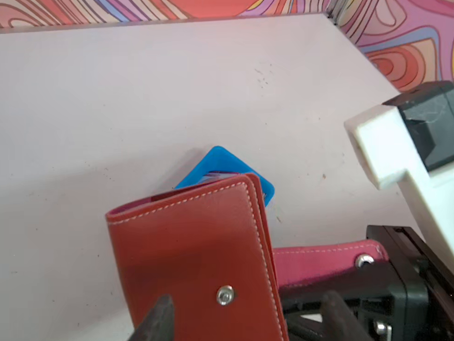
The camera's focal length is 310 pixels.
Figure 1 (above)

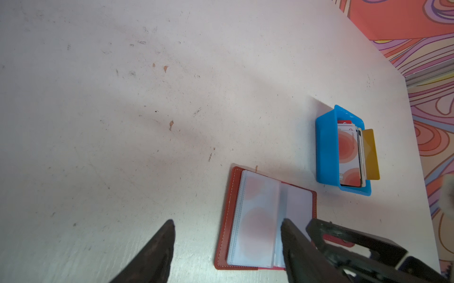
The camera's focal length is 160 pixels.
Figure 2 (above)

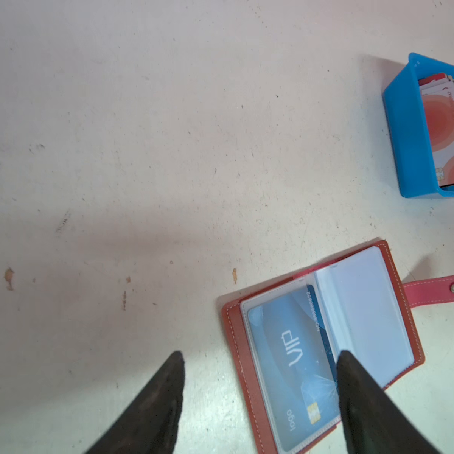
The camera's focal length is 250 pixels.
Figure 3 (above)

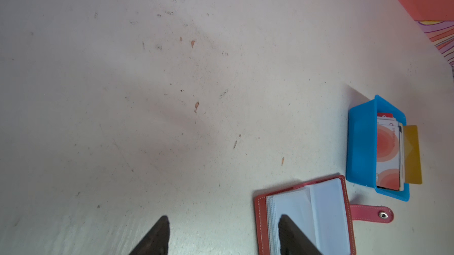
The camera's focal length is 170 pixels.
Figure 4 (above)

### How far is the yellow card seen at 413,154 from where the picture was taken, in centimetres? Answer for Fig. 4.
Around 25.7 centimeters

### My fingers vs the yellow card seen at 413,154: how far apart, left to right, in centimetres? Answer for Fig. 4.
Right 28.7 centimeters

